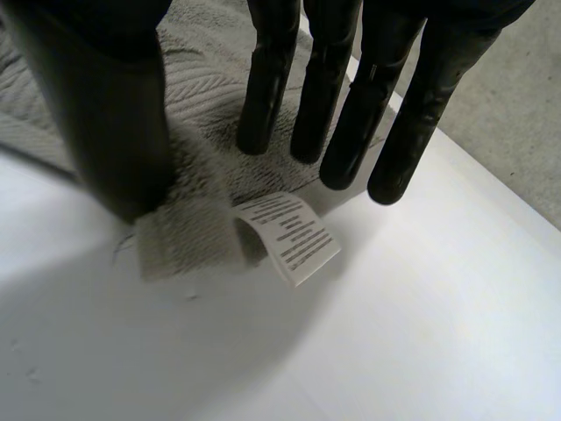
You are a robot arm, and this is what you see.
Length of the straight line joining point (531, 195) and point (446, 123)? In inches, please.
6.4 inches
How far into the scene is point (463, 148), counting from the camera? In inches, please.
21.4 inches
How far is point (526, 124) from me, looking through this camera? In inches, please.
19.4 inches
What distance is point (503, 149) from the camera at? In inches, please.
20.3 inches
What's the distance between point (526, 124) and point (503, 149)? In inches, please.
1.7 inches
